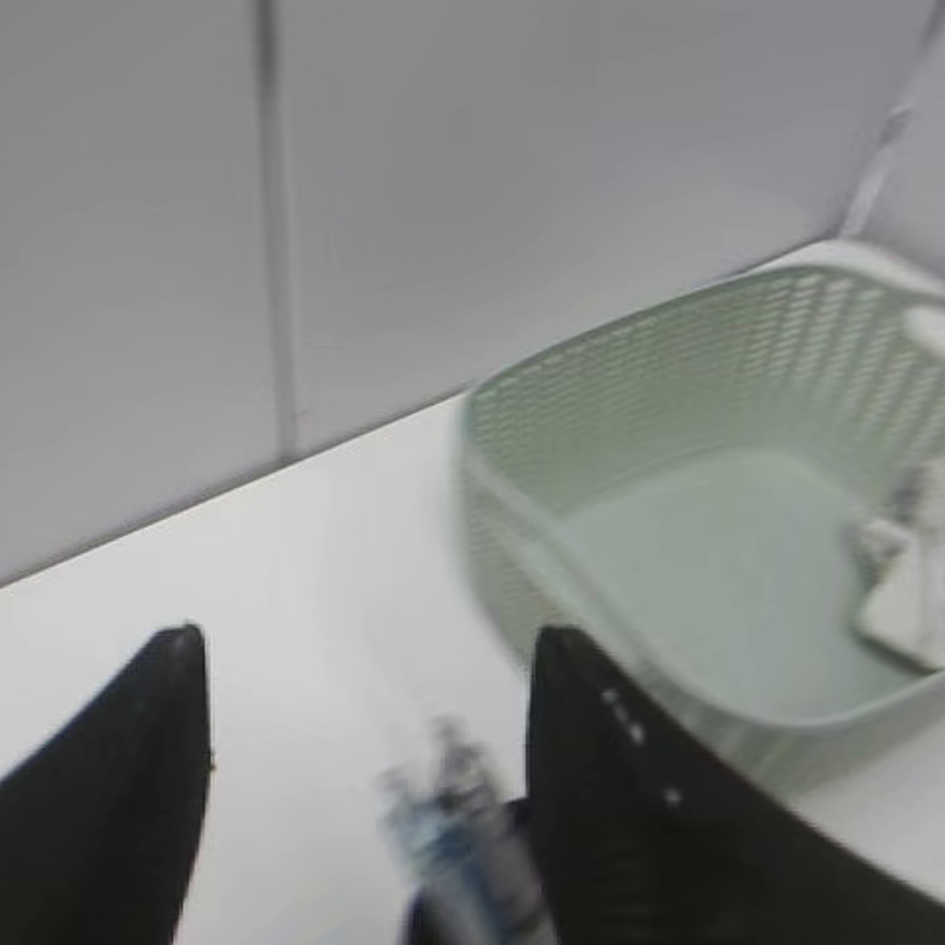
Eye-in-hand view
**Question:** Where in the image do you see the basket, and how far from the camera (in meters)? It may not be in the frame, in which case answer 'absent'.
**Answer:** column 601, row 475, 0.42 m

